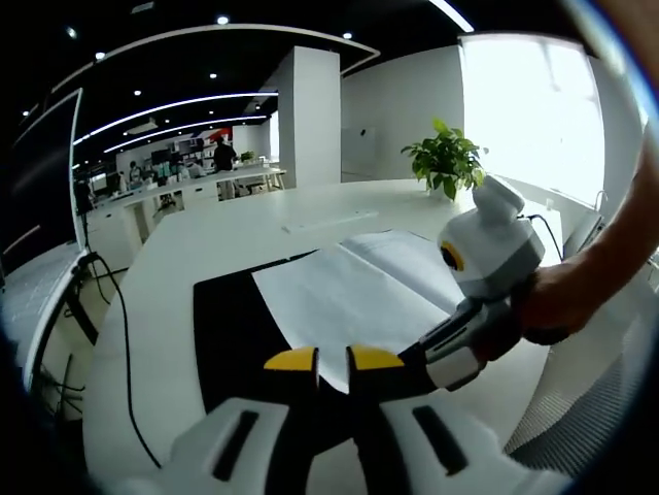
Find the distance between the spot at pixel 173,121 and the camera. 4160 mm
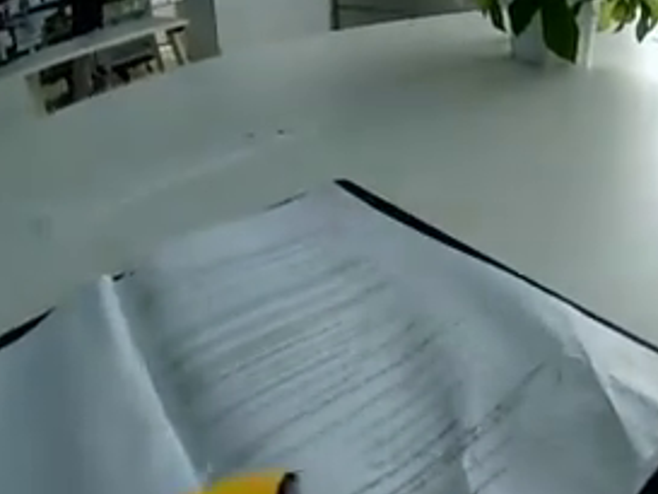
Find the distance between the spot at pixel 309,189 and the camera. 408 mm
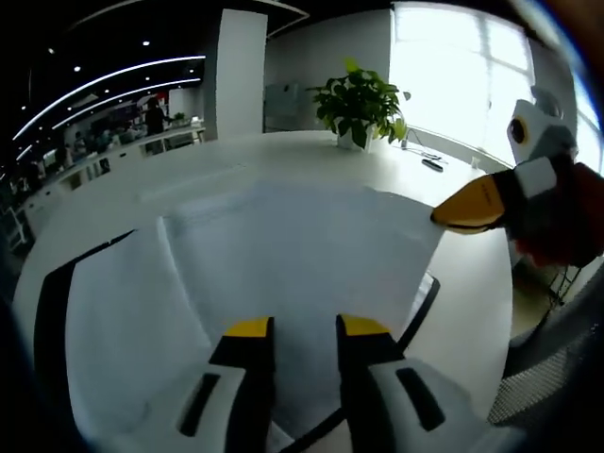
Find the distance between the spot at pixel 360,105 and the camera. 566 mm
